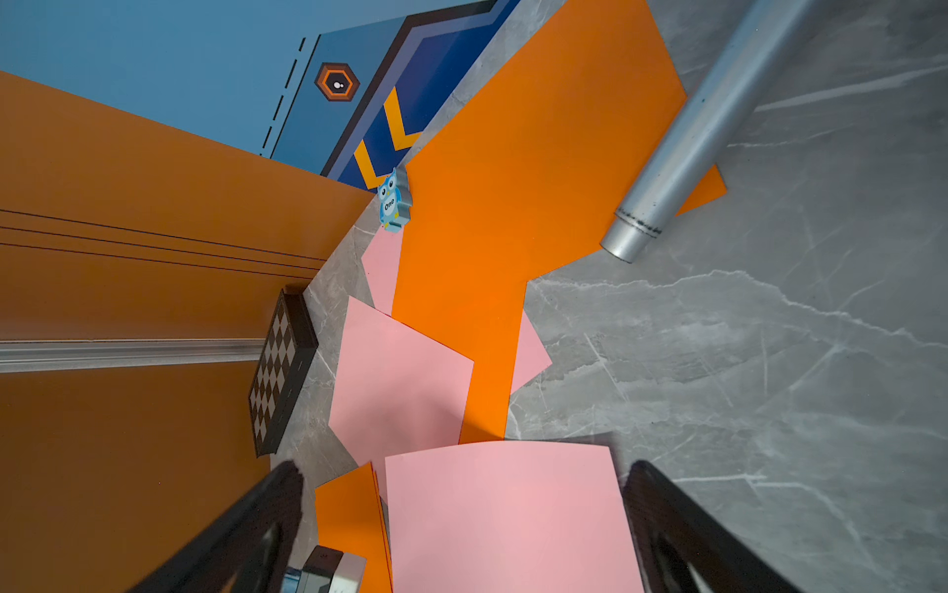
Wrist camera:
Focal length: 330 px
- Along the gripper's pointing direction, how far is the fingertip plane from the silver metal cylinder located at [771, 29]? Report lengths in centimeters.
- 14.2 cm.
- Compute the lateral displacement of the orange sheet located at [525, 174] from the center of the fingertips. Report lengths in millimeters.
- Probably 55 mm right.
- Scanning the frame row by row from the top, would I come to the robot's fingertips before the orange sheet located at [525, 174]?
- No.
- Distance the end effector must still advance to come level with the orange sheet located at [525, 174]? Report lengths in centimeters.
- Around 26.2 cm forward.
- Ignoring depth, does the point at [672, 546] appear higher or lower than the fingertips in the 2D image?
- In the 2D image, the point at [672, 546] appears lower than the fingertips.
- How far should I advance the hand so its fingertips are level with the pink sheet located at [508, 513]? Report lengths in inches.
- 4.5 in ahead.
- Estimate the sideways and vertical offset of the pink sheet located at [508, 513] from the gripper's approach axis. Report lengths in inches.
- It's 1.5 in right and 8.0 in down in the gripper's frame.
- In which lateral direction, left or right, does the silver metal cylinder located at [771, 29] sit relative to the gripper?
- Right, I think.
